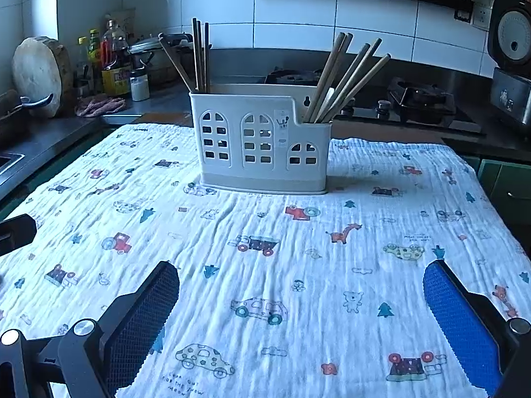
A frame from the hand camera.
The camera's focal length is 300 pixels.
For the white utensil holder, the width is 0.19 metres.
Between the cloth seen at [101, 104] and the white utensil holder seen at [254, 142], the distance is 0.71 metres.
